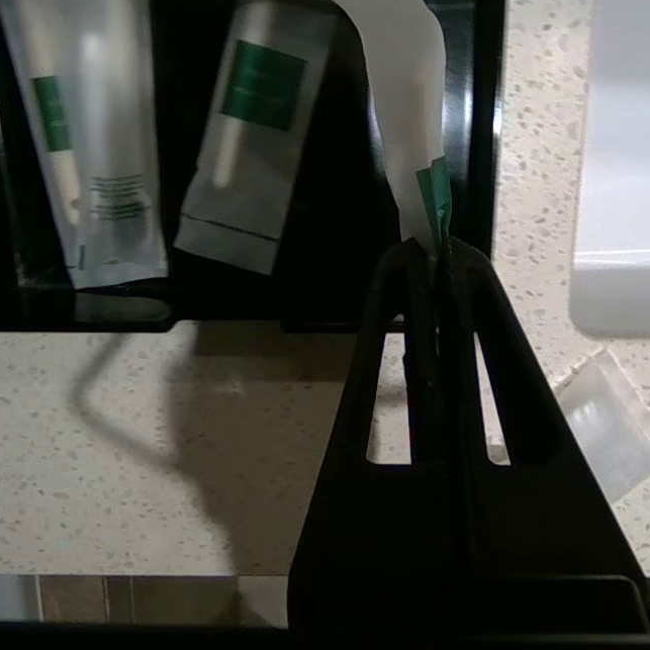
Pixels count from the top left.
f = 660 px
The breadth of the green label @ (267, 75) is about 26 mm.
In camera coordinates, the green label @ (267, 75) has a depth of 250 mm.
